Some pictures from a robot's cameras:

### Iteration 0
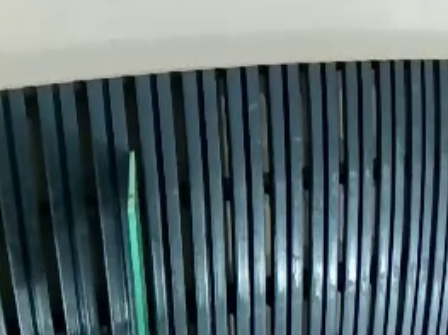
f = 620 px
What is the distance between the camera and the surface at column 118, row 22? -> 21.1 cm
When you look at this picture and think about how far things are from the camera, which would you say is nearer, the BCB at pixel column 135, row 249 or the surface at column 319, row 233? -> the BCB at pixel column 135, row 249
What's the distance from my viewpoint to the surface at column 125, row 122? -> 19.6 cm
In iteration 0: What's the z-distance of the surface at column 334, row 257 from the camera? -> 23.7 cm

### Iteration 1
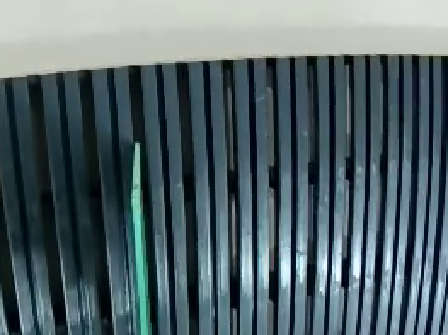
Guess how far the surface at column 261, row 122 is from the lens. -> 21.2 cm
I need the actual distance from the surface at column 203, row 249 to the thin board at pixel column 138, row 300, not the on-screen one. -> 2.9 cm
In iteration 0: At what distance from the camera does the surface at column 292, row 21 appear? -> 23.7 cm
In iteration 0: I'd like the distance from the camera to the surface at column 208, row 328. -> 22.0 cm

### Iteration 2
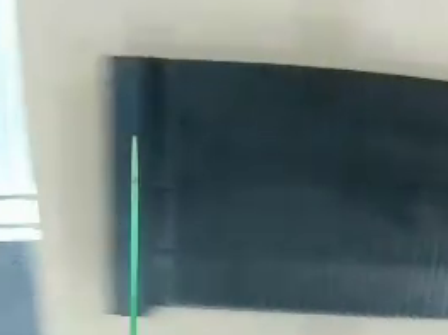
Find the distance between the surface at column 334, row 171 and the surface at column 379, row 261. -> 7.7 cm

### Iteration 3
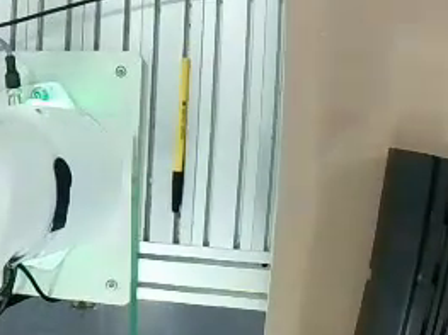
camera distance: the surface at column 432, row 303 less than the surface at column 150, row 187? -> yes
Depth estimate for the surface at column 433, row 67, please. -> 43.9 cm
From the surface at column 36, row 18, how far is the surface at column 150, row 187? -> 21.1 cm

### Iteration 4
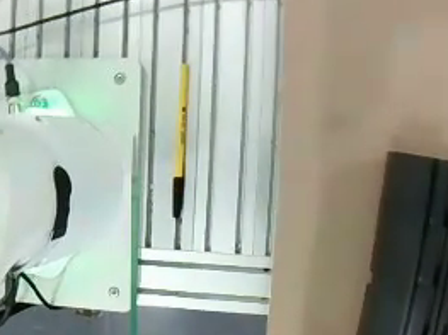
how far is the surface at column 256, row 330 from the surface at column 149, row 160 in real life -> 88.0 cm
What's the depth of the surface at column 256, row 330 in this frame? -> 137.0 cm
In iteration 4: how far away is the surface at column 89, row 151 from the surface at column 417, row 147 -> 29.1 cm
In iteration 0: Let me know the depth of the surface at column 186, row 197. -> 21.2 cm
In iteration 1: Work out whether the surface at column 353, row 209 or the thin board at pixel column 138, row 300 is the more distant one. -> the surface at column 353, row 209
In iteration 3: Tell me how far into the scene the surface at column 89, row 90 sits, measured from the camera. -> 57.7 cm
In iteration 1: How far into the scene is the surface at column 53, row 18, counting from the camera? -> 19.9 cm
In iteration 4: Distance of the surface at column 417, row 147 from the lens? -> 44.2 cm
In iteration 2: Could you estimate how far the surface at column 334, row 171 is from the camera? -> 43.2 cm
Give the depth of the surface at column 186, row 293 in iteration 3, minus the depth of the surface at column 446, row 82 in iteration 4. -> 16.2 cm
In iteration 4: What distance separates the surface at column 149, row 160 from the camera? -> 59.1 cm
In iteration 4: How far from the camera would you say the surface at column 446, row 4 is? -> 43.5 cm
